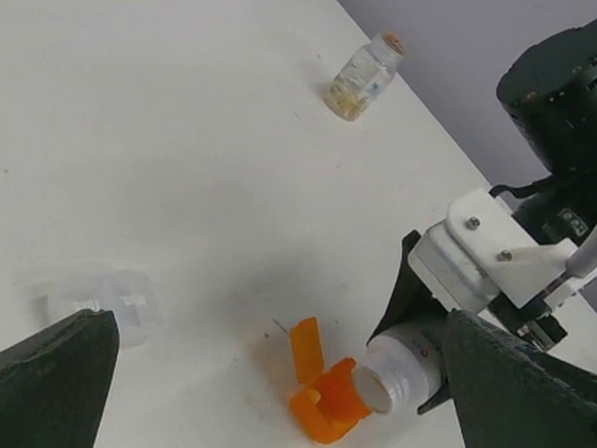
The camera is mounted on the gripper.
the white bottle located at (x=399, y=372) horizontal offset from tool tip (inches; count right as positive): 2.8
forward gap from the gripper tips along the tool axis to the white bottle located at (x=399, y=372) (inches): 3.2
